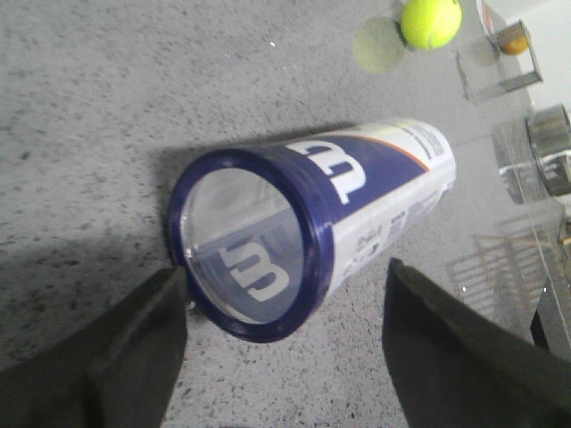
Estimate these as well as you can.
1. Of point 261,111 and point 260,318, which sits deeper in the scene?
Point 261,111.
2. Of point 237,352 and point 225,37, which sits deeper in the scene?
Point 225,37.
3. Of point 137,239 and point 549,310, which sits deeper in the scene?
Point 549,310.
